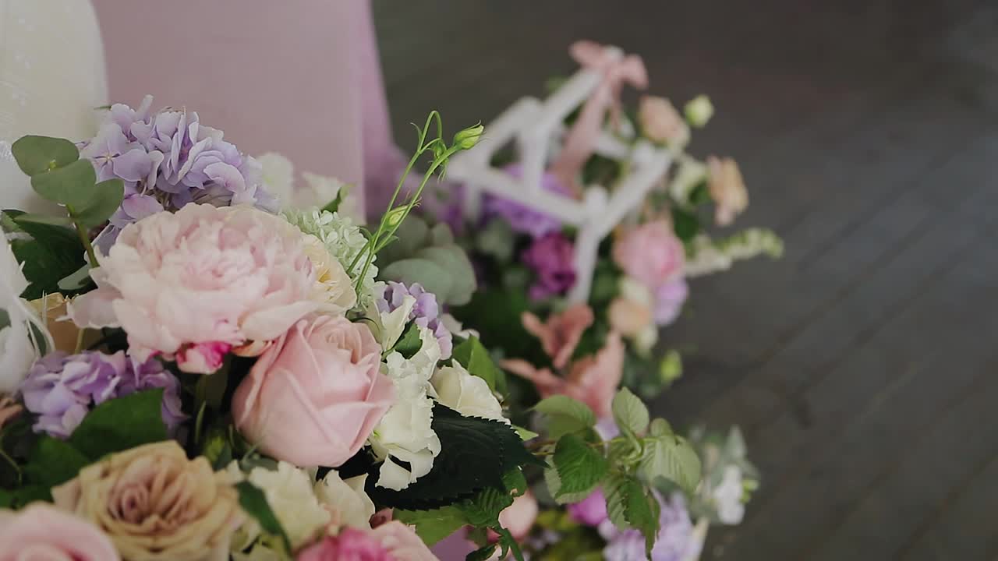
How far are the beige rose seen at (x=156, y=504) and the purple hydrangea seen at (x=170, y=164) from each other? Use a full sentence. distance from the beige rose seen at (x=156, y=504) to the purple hydrangea seen at (x=170, y=164) is roughly 8.6 in
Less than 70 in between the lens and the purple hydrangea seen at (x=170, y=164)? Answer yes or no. yes
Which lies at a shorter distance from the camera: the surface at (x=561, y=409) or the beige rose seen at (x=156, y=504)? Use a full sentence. When the surface at (x=561, y=409) and the beige rose seen at (x=156, y=504) are compared by distance to the camera, the closer is the beige rose seen at (x=156, y=504).
